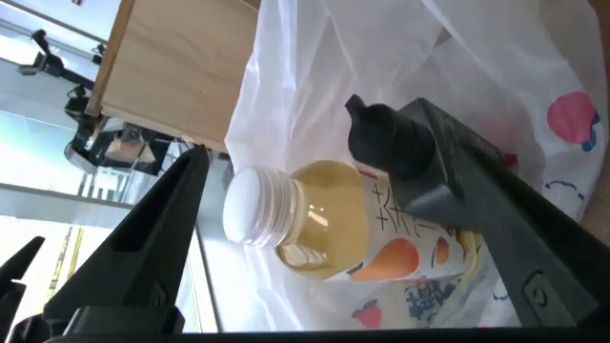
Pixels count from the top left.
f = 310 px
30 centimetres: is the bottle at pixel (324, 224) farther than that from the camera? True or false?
false

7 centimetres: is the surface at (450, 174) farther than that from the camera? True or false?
true

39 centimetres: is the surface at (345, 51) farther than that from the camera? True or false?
false

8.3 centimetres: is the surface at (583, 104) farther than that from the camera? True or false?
true

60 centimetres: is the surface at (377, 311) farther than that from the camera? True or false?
false

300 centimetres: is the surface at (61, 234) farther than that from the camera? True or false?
false

